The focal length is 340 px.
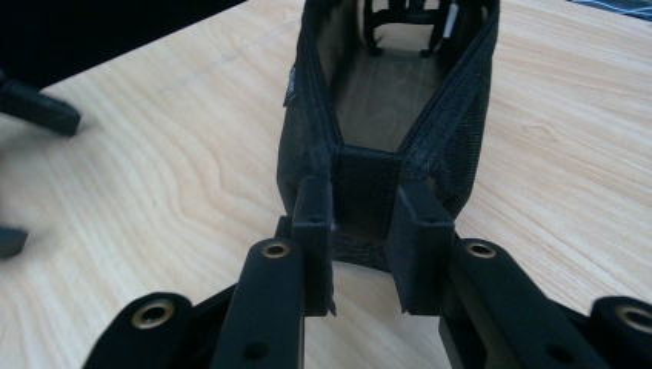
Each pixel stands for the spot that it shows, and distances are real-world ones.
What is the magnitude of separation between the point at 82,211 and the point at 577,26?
0.398 meters

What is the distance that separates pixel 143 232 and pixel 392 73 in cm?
18.3

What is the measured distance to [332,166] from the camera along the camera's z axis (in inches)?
3.64

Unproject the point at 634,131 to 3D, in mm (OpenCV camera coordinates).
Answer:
(190, -32, 205)

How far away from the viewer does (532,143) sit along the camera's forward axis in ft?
0.665

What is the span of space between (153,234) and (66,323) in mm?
52

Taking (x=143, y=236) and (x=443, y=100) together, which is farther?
(x=143, y=236)

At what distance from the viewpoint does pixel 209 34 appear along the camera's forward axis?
1.028ft

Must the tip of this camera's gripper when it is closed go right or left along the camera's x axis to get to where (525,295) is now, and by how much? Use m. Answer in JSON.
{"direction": "right", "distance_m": 0.026}

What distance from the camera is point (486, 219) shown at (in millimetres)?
171

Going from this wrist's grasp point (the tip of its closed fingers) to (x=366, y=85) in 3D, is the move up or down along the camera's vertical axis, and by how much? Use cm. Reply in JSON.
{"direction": "up", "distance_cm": 7.2}

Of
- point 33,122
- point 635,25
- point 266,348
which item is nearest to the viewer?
point 266,348

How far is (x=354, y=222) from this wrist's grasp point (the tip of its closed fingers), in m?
0.016

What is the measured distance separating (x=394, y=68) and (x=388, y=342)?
17.3 cm

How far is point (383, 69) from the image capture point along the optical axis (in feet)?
0.751

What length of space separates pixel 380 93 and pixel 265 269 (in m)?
0.177

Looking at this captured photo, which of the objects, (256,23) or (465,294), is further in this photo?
(256,23)

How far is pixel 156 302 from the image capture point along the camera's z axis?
62mm

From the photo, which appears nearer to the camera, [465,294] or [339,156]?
[465,294]

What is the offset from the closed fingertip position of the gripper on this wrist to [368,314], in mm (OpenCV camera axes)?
(10, 50, 32)

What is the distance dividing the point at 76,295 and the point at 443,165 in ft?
0.572

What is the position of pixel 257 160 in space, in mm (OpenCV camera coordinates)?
(-42, -14, 207)

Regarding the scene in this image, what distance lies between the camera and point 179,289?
6.16 inches

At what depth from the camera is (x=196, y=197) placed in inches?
7.51

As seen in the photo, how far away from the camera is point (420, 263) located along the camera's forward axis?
7.6 centimetres

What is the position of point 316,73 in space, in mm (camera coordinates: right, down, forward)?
(-3, -38, 113)

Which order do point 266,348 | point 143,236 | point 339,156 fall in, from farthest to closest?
point 143,236, point 339,156, point 266,348
